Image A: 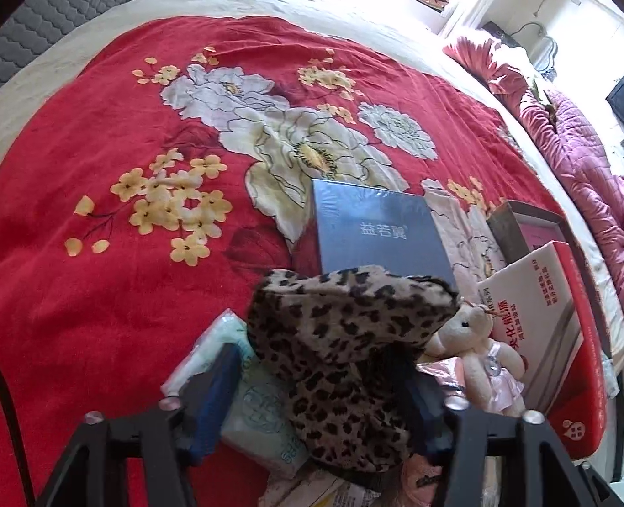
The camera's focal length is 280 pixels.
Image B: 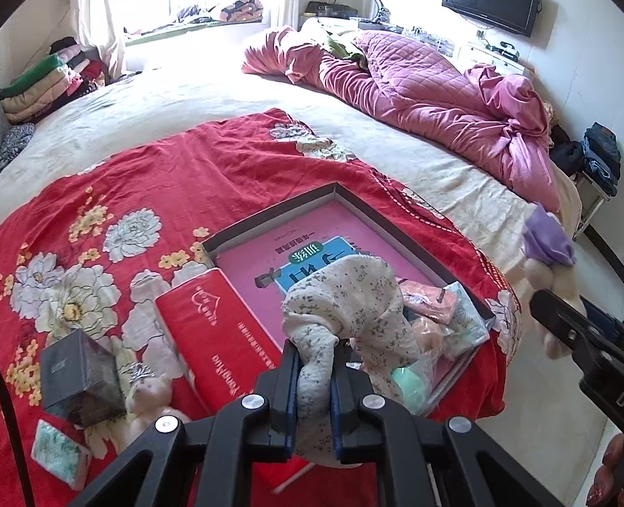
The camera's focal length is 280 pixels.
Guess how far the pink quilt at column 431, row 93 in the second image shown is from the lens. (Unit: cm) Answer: That's 66.1 centimetres.
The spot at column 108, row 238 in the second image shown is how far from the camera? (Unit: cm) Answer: Somewhere near 36.1 centimetres.
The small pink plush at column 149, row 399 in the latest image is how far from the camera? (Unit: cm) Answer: Depth: 19.8 centimetres.
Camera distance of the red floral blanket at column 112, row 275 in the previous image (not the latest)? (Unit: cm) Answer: Close to 13.2 centimetres.
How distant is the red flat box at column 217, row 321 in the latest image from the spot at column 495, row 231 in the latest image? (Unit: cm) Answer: 48.6 centimetres or so.
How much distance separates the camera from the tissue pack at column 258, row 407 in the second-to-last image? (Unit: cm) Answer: The camera is 11.0 centimetres from the tissue pack at column 258, row 407 in the second-to-last image.
